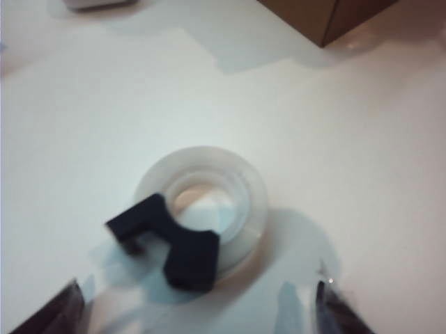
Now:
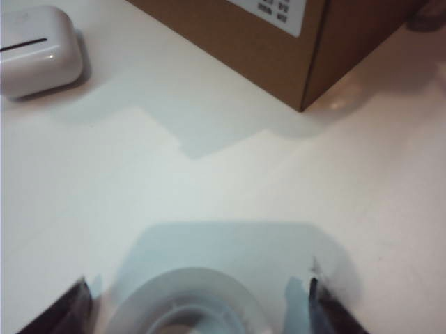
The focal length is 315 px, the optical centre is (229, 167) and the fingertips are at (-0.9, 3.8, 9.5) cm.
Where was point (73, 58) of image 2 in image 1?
out of view
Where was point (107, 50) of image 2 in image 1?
out of view
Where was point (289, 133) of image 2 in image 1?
[309, 64]
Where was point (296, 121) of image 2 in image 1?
[316, 54]
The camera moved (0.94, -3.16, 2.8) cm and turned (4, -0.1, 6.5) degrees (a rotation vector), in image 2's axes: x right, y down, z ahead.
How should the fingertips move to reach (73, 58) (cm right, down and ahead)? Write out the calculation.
In image 1: out of view, so can't triangulate
Estimated depth ≈ 15.1 cm
Right of the camera = (x - centre x) · depth / focal length = (73 - 229) · 15.1 / 315 = -7.5 cm
Down from the camera = (y - centre y) · depth / focal length = (58 - 167) · 15.1 / 315 = -5.2 cm
From the fingertips = (right, down, depth) - fingertips = (-7.5, -5.2, 15.1) - (-0.9, 3.8, 9.5) = (-6.6, -9.0, 5.6) cm
Is that point where the fingertips would close? no
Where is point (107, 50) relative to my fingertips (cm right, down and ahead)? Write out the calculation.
In image 1: out of view, so can't triangulate
Estimated depth ≈ 17.1 cm
Right of the camera = (x - centre x) · depth / focal length = (107 - 229) · 17.1 / 315 = -6.6 cm
Down from the camera = (y - centre y) · depth / focal length = (50 - 167) · 17.1 / 315 = -6.4 cm
From the fingertips = (right, down, depth) - fingertips = (-6.6, -6.4, 17.1) - (-0.9, 3.8, 9.5) = (-5.7, -10.2, 7.6) cm
Is that point where the fingertips would close? no
